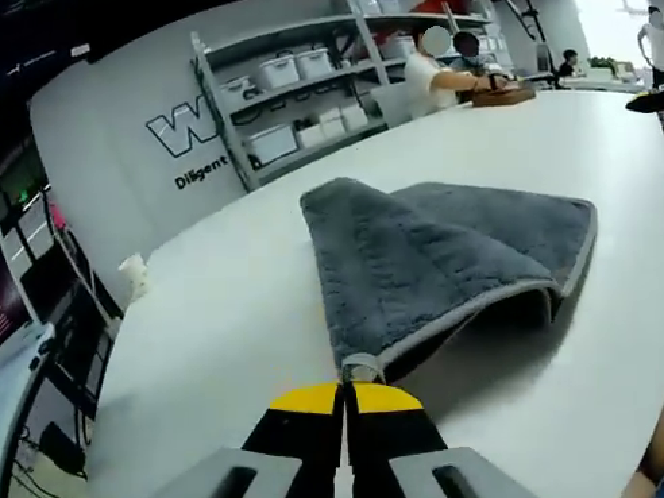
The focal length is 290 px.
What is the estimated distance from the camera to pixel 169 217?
236.4 cm

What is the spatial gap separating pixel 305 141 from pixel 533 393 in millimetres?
2615

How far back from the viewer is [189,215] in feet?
8.10

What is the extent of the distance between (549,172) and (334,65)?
3.08 m

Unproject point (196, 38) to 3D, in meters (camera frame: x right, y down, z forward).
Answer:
(-1.033, -1.590, 1.536)

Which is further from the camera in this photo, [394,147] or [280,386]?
[394,147]

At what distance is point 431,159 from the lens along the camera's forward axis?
599mm

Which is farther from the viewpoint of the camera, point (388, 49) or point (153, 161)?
point (388, 49)

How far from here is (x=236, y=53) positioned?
199.3cm

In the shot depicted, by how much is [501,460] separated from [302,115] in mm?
3078

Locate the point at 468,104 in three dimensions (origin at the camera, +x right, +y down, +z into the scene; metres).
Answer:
(0.785, -0.842, 1.365)

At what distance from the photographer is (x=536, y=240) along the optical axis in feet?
0.70

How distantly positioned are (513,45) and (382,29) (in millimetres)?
3385

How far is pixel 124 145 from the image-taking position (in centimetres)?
197.2

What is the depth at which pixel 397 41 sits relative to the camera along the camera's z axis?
240.8 cm

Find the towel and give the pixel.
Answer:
(443, 263)

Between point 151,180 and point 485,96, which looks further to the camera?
point 151,180

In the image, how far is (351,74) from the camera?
9.319ft
